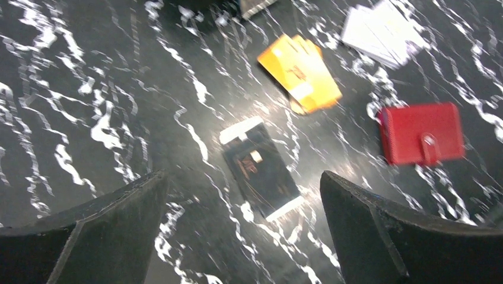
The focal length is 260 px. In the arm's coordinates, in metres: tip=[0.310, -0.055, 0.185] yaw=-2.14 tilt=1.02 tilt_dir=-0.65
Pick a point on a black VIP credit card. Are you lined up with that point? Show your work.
Black VIP credit card: pixel (254, 160)
Spot straight below the gripper: (226, 177)
Gap right in the picture ~ 0.034 m
Gap up in the picture ~ 0.021 m
Picture right, in the arm's axes = (cos(yaw), sin(yaw)) = (cos(-2.14), sin(-2.14)) = (-0.539, -0.842)
Picture up, in the arm's axes = (-sin(yaw), cos(yaw)) = (0.842, -0.539)
Move = gap right * picture right + gap up * picture up = 0.034 * (-0.539, -0.842) + 0.021 * (0.842, -0.539) = (-0.001, -0.040) m
Goal = tip + move = (0.310, -0.055) + (-0.001, -0.040) = (0.309, -0.095) m
Distance to move = sqrt((-0.001)**2 + (-0.040)**2) = 0.040 m
Lined up (within 0.02 m)? 0.040 >= 0.02, so no
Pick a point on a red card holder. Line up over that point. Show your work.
Red card holder: pixel (422, 133)
Spot straight below the gripper: (226, 177)
Gap right in the picture ~ 0.255 m
Gap up in the picture ~ 0.058 m
Picture right, in the arm's axes = (cos(yaw), sin(yaw)) = (cos(-2.14), sin(-2.14)) = (-0.539, -0.842)
Picture up, in the arm's axes = (-sin(yaw), cos(yaw)) = (0.842, -0.539)
Move = gap right * picture right + gap up * picture up = 0.255 * (-0.539, -0.842) + 0.058 * (0.842, -0.539) = (-0.089, -0.246) m
Goal = tip + move = (0.310, -0.055) + (-0.089, -0.246) = (0.221, -0.301) m
Distance to move = sqrt((-0.089)**2 + (-0.246)**2) = 0.262 m
Lined up before moving (within 0.02 m)? 0.262 >= 0.02, so no
